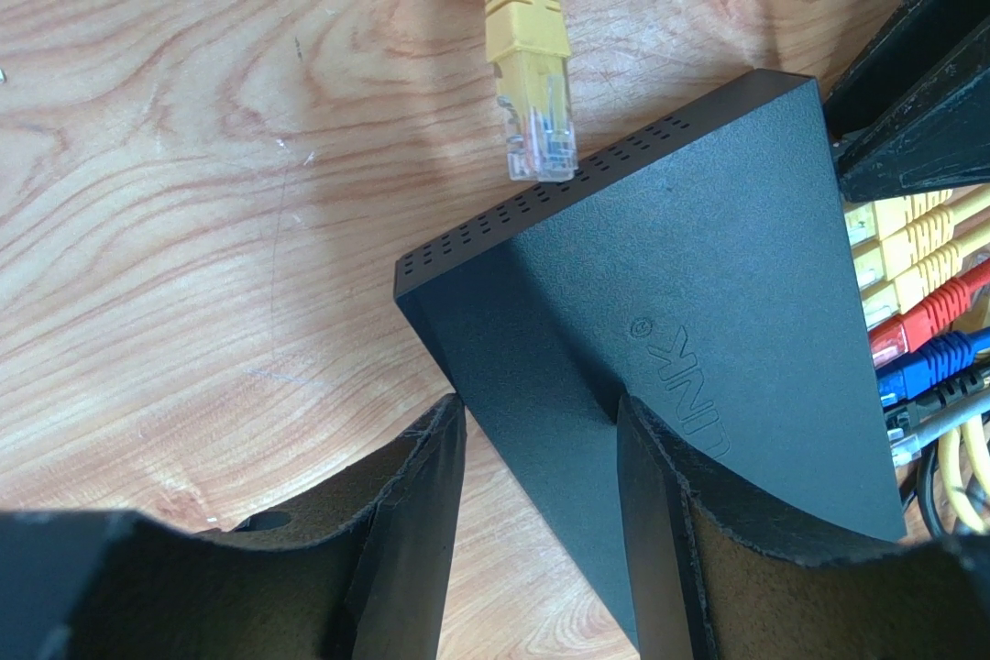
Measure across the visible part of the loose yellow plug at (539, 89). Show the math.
Actual size ≈ 1.3 cm
Edge pixels: (495, 93), (568, 88)
Size in the image = √((568 − 495)² + (93 − 88)²) = 73 px
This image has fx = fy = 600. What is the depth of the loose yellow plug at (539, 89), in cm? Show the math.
Distance = focal length × actual size / size in the image = 600 × 1.3 / 73 = 10.7 cm
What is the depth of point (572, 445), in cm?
15.2
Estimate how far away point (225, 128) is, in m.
0.13
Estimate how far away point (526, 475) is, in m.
0.15
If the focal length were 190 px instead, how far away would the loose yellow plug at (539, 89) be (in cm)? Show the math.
Distance = focal length × actual size / size in the image = 190 × 1.3 / 73 = 3.4 cm
